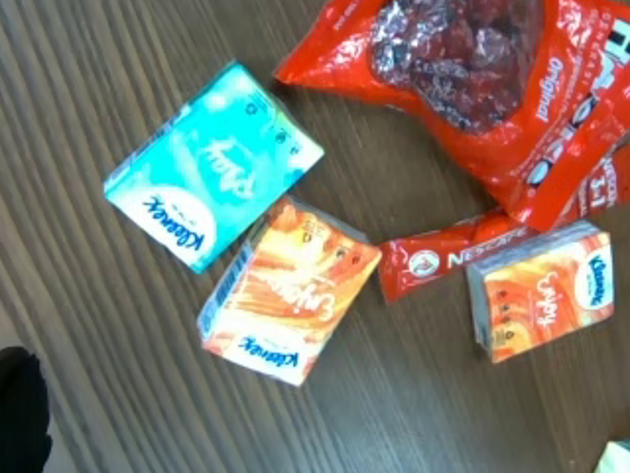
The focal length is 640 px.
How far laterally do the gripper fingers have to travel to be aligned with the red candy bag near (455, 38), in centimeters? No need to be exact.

My estimate is 4 cm right.

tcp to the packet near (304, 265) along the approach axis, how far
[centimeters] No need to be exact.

The packet near (304, 265) is 16 cm ahead.

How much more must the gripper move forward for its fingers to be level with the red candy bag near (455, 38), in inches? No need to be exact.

The red candy bag near (455, 38): 7 in.

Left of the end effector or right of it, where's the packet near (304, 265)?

Left for the packet near (304, 265).

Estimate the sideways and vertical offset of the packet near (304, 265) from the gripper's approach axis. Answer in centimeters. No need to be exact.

Shift 3 cm left and 9 cm down.

